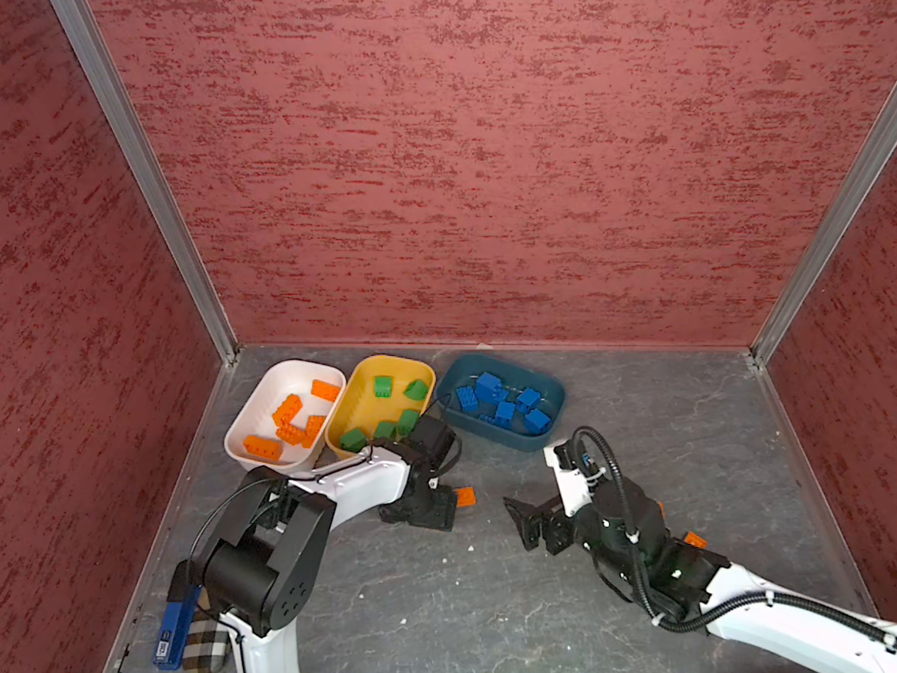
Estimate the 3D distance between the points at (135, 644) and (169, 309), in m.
0.580
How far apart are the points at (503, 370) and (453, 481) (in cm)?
24.8
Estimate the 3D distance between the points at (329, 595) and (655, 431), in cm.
67.4
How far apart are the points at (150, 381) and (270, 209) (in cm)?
37.3
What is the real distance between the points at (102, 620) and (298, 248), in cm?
70.8
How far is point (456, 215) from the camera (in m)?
1.010
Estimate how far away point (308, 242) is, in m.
1.062
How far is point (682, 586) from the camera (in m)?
0.587
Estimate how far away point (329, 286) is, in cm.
114.8
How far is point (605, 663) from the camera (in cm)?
83.2
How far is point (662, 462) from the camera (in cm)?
105.7
